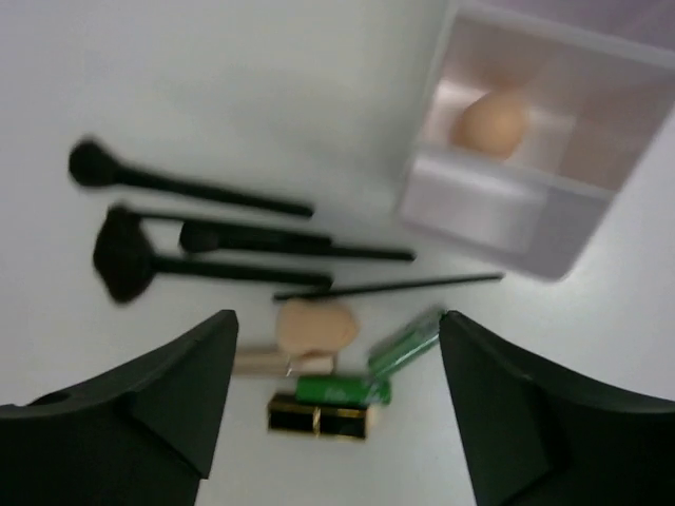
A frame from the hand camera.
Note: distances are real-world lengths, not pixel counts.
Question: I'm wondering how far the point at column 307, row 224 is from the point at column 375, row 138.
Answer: My estimate is 7.6 cm.

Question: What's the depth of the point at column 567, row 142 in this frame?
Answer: The point at column 567, row 142 sits about 25.5 cm away.

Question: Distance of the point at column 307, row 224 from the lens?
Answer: Close to 29.7 cm.

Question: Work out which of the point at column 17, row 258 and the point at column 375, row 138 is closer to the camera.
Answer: The point at column 375, row 138.

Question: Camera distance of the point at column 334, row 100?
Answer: It's about 28.0 cm away.

